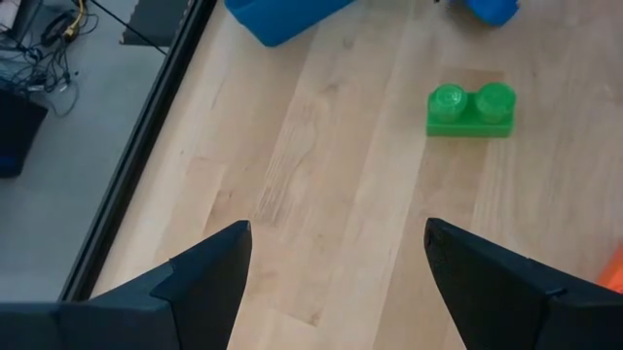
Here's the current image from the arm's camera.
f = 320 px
What's the along-axis gap between the gripper tips and the green block near (x=470, y=110)?
A. 551 millimeters
B. 1068 millimeters
C. 285 millimeters
D. 147 millimeters
Answer:
D.
side-to-side offset of the green block near (x=470, y=110) from fingertips
A. left 109 millimeters
B. right 109 millimeters
Answer:
B.
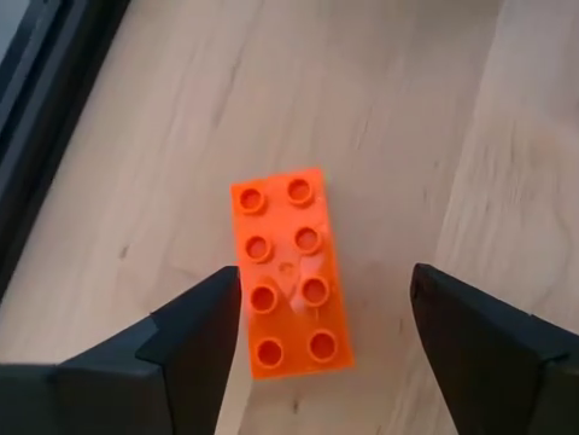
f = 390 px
What's the along-axis gap between the gripper tips and the orange brick near (x=290, y=277)? [millimetres]
Answer:
9 millimeters
side-to-side offset of the orange brick near (x=290, y=277) from fingertips
[millimetres]
Answer:
Left 10 millimeters
